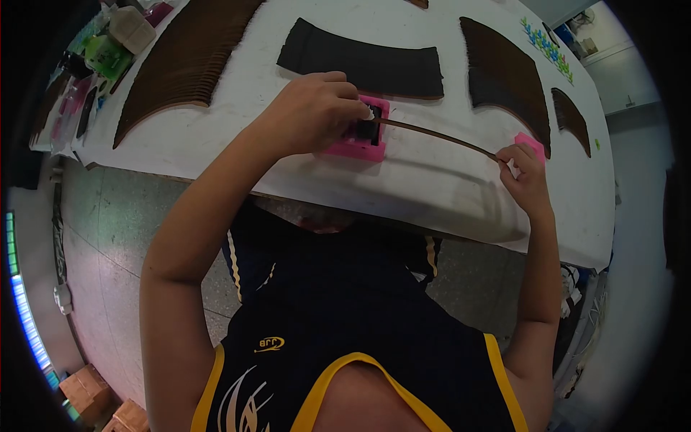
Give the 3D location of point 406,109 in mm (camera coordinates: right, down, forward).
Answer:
(107, -190, 340)

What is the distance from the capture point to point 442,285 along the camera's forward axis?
1102mm

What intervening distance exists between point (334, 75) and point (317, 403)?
0.339 metres

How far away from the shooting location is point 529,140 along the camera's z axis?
347 mm

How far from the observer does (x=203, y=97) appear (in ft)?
0.941

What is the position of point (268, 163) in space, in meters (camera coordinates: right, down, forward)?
(-0.088, -0.064, 0.238)

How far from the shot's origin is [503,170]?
0.997 ft

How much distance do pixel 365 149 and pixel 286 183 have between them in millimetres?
150

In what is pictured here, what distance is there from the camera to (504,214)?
36.4 cm

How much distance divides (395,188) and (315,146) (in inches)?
6.12

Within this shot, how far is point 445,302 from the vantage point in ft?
3.593

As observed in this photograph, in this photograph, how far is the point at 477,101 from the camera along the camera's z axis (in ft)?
1.130

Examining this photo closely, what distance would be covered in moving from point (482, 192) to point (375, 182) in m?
0.215

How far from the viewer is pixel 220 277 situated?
102.0 cm

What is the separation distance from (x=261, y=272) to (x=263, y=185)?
0.678 feet

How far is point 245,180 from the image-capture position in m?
0.237

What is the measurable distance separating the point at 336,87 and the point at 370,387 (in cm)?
31.4

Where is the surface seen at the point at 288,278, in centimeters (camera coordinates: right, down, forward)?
(-12.5, 13.4, 47.0)
